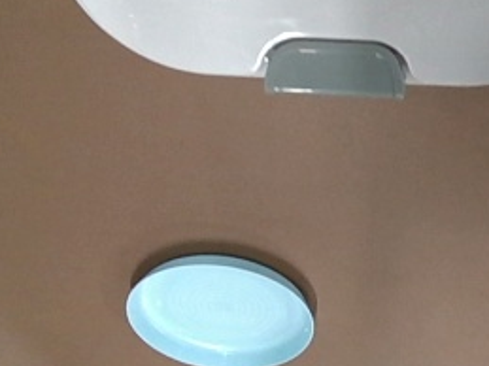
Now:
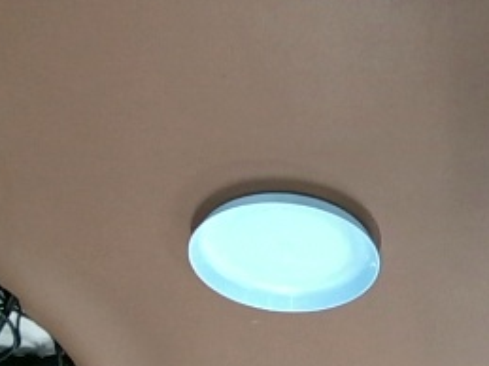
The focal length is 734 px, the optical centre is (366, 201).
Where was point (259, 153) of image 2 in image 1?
[207, 217]
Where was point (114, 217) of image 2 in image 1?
[55, 266]
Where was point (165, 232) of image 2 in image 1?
[105, 285]
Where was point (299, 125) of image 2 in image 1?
[248, 194]
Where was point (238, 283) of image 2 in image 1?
[173, 339]
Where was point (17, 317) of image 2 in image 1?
out of view
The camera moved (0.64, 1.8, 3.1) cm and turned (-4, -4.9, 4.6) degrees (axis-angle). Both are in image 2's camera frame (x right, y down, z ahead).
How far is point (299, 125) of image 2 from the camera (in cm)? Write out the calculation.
In image 1: (248, 194)
Lens distortion: small
With the camera's turn undone = (248, 194) rotated by (4, 4.9, -4.6) degrees = (309, 150)
Disparity in y = 150 − 125 = 25 px
Pixels from centre = 150 − 201 = -51 px
Depth = (focal length × move down − pixels from centre × move ahead) ÷ disparity = (734 × 1.8 − (-51) × 3.1) ÷ 25 = (1321.2 − (-158.1)) ÷ 25 = 1479.3 ÷ 25 = 59.2 cm
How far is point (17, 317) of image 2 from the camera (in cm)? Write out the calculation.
In image 1: out of view, so can't triangulate
Depth ≈ 85.9 cm
